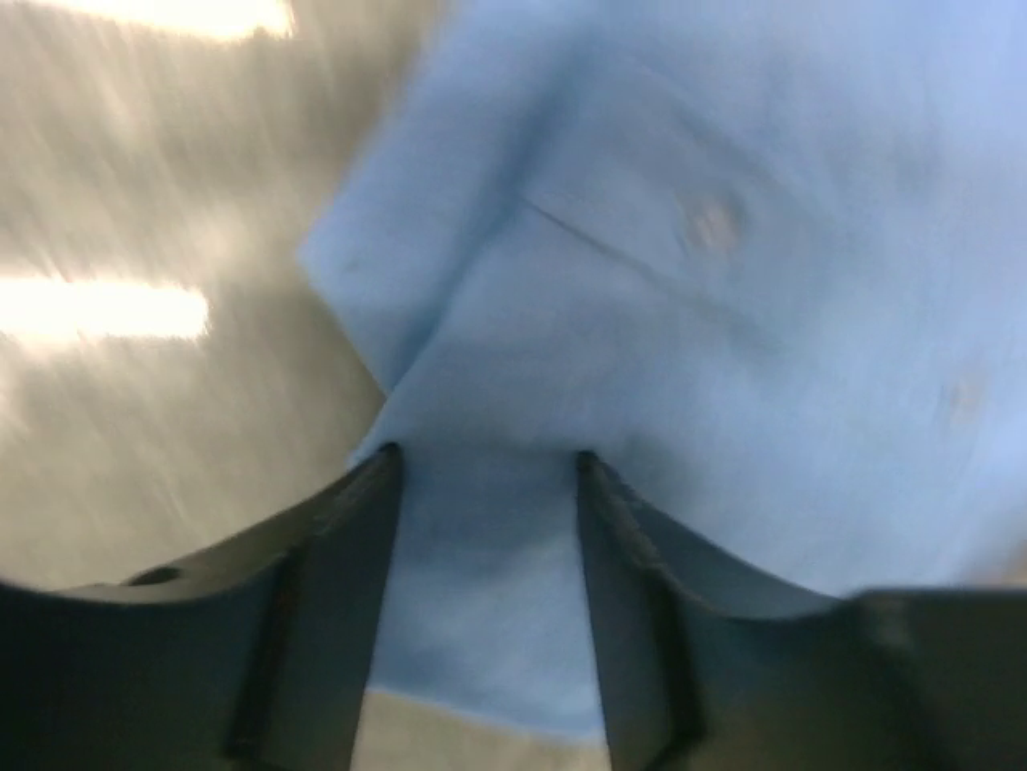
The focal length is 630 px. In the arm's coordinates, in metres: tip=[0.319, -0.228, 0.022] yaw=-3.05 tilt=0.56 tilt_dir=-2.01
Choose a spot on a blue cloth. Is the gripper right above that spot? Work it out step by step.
Blue cloth: at (700, 241)
Spot straight below the gripper: (485, 463)
Gap right in the image ~ 0.048 m
Gap up in the image ~ 0.051 m
Image right, in the arm's axes = (cos(yaw), sin(yaw)) = (cos(-3.05), sin(-3.05)) = (-0.996, -0.091)
Image up, in the arm's axes = (-sin(yaw), cos(yaw)) = (0.091, -0.996)
Move = gap right * image right + gap up * image up = 0.048 * (-0.996, -0.091) + 0.051 * (0.091, -0.996) = (-0.043, -0.055) m
Target = tip + move = (0.319, -0.228) + (-0.043, -0.055) = (0.276, -0.283) m
Distance to move = sqrt((-0.043)**2 + (-0.055)**2) = 0.070 m
Lined up (within 0.02 m)? 0.070 >= 0.02, so no
